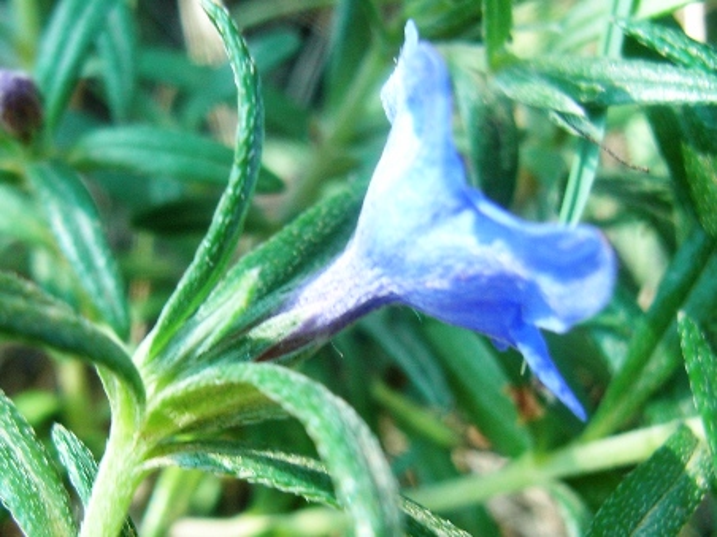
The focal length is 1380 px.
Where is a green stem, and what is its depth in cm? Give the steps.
Location: (551, 466)
Edge pixels: (411, 498), (700, 425)
Size in the image = √((700 − 411)² + (498 − 425)²) = 298 px
Real size ≈ 1.5 cm
Distance from the camera = focal length × real size ÷ size in the image = 1380 × 1.5 ÷ 298 = 6.9 cm
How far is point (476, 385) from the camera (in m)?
0.08
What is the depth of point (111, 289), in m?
0.07
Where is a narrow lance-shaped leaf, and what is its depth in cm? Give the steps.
Location: (268, 273)
Edge pixels: (153, 373), (365, 187)
Size in the image = √((365 − 153)² + (373 − 187)²) = 282 px
Real size ≈ 1.1 cm
Distance from the camera = focal length × real size ÷ size in the image = 1380 × 1.1 ÷ 282 = 5.4 cm
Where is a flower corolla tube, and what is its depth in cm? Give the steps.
Location: (451, 241)
Edge pixels: (375, 171), (584, 412)
Size in the image = √((584 − 375)² + (412 − 171)²) = 319 px
Real size ≈ 1.1 cm
Distance from the camera = focal length × real size ÷ size in the image = 1380 × 1.1 ÷ 319 = 4.8 cm
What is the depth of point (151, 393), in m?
0.05
